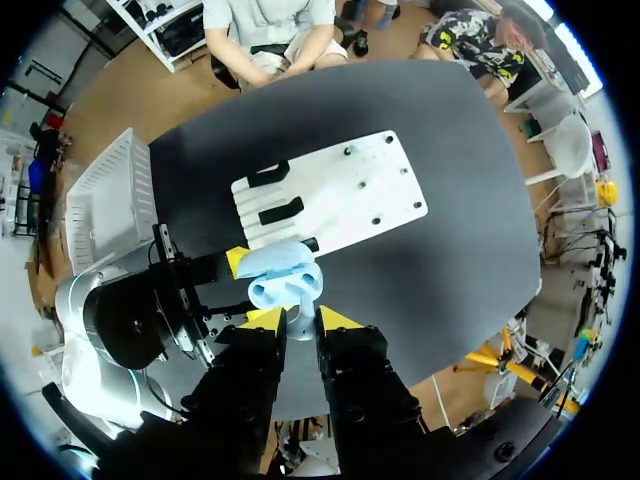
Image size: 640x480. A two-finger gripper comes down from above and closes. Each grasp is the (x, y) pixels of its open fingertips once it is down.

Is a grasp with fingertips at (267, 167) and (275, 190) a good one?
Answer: Yes

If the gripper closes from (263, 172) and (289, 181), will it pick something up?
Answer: No

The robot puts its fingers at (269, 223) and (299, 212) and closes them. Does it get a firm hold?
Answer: No

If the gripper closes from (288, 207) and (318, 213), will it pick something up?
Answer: No

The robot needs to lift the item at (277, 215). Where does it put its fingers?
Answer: [[278, 201], [287, 226]]

